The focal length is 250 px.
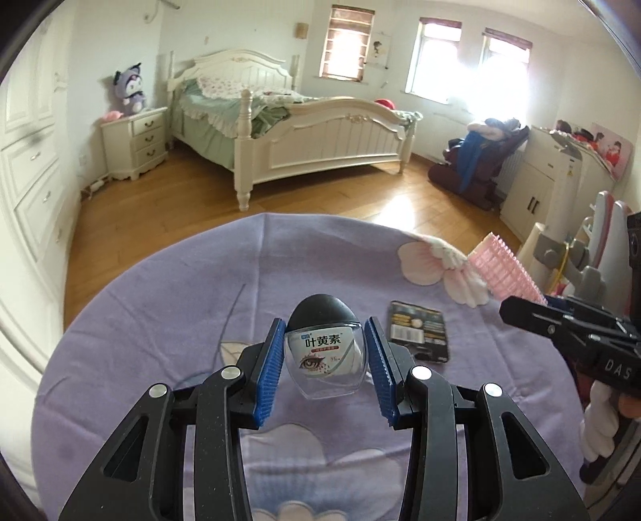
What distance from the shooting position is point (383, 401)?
7.7 cm

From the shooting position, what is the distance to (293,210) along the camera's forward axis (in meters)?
1.440

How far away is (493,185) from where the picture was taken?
7.030 feet

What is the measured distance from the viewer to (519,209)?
5.659 ft

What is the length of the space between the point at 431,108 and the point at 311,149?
7.584ft

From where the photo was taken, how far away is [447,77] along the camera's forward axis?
223.5 centimetres

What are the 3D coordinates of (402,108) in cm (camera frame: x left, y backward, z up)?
(-113.8, -285.0, 226.9)

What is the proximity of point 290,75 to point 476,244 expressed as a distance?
328.6cm

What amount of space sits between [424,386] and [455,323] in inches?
7.26

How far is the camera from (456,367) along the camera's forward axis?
182 mm

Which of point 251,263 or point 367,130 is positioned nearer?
point 251,263

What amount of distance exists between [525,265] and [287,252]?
1436 millimetres

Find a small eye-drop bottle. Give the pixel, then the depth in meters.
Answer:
(327, 354), 0.106 meters

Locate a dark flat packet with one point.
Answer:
[419, 330]

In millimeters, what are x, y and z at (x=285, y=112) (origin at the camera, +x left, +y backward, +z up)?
(202, -1181, 868)

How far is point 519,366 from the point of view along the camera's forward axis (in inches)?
7.06

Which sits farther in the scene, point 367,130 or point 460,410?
point 367,130

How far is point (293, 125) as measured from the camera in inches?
49.98
